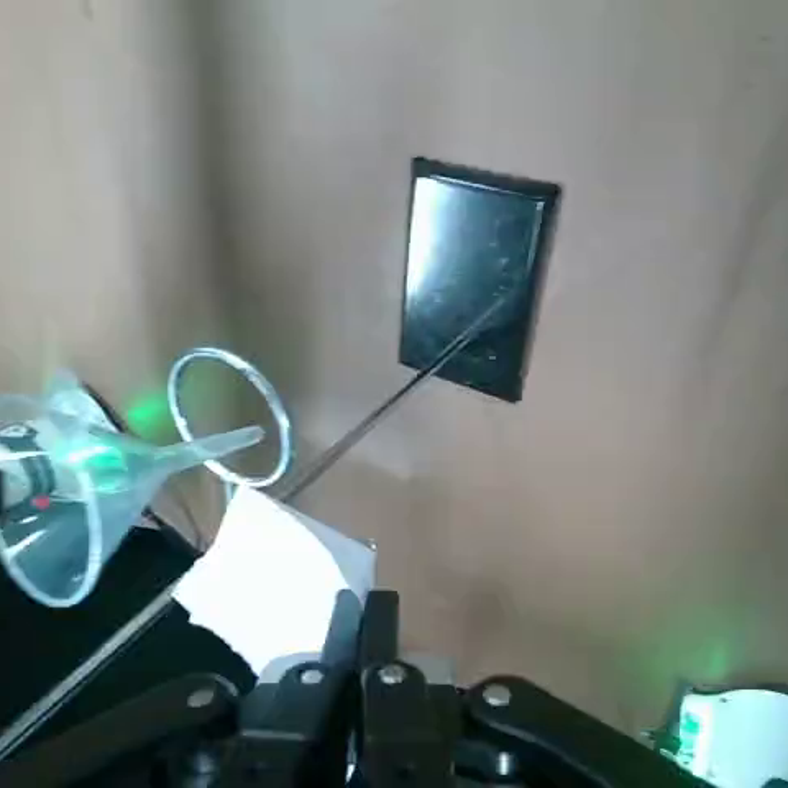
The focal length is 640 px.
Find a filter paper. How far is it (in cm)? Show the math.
Position in the image: (279, 578)
Edges: (235, 651), (313, 521)
Size in pixels = √((313 − 235)² + (651 − 521)²) = 152 px
True size ≈ 4.0 cm
Distance = focal length × true size ÷ size in pixels = 640 × 4.0 ÷ 152 = 16.8 cm
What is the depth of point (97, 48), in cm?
68.9
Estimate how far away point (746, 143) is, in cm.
43.7
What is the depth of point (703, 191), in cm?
46.3
